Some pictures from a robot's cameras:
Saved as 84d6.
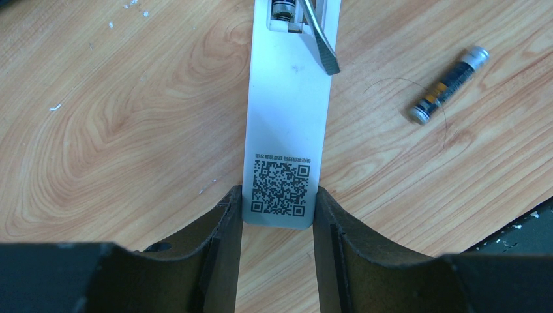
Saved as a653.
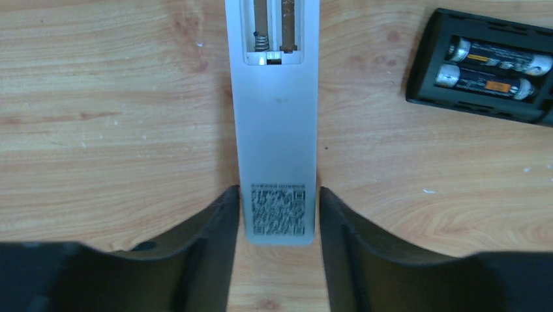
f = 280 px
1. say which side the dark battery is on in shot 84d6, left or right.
Right
